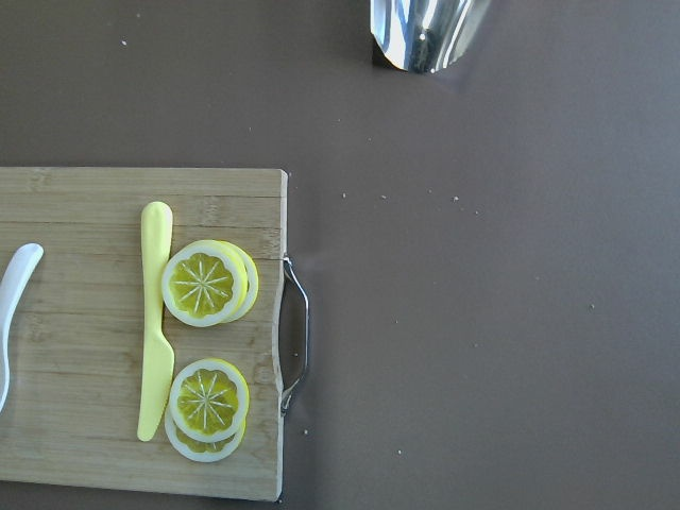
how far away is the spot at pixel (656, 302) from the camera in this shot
Depth: 356 mm.
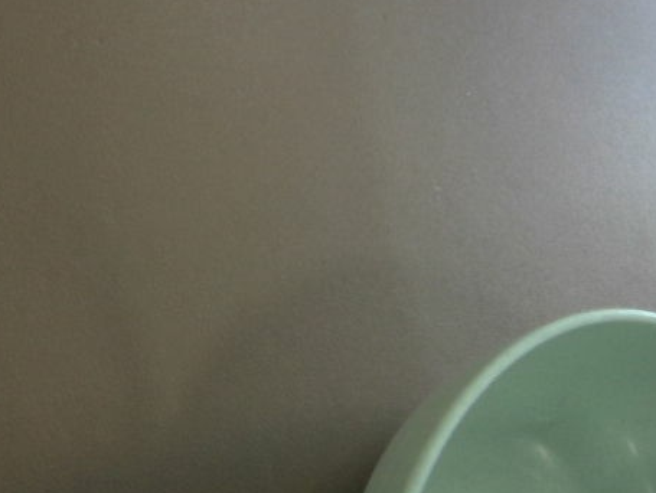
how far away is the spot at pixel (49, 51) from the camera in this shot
Depth: 172 mm.
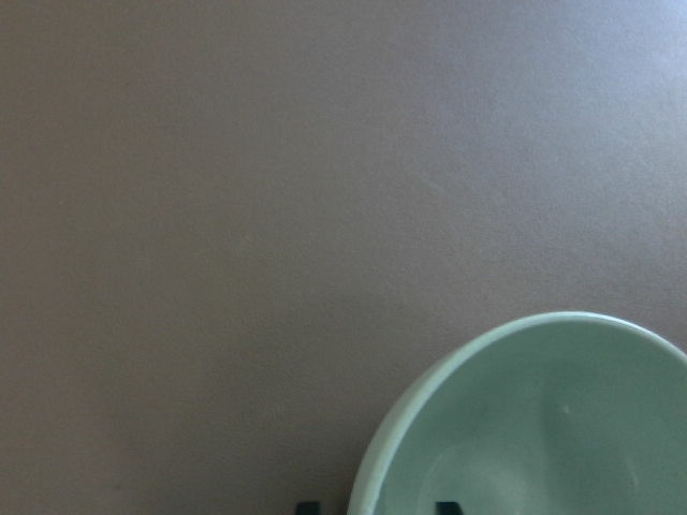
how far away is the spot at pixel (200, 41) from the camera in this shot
Depth: 189 mm.
